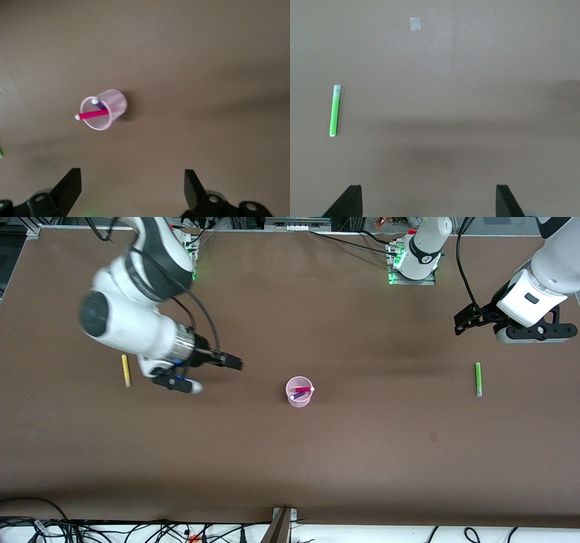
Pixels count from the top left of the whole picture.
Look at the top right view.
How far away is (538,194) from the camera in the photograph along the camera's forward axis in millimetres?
600

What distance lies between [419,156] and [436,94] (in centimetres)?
16.7

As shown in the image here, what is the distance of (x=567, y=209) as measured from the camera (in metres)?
0.60

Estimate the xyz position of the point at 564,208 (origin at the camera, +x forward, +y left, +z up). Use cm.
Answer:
(60.3, -35.3, -27.2)

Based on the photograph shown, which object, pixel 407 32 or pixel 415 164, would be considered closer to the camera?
pixel 407 32

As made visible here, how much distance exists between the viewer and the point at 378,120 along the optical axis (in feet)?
1.92

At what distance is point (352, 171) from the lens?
611 millimetres

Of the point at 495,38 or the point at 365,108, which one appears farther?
the point at 365,108

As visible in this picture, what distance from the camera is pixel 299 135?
0.60 metres

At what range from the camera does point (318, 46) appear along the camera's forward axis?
0.56m

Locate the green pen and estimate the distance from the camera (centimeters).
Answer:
[335,111], 57.8 centimeters

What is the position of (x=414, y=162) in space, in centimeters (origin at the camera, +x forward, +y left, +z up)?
(59.9, 5.2, -14.0)

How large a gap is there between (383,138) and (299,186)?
27.1cm

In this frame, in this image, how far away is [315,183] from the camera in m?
0.62

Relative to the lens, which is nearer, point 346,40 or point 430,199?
point 346,40

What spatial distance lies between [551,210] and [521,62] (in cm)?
40.8

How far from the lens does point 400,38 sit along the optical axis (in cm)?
54.7

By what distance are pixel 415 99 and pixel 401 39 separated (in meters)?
0.15
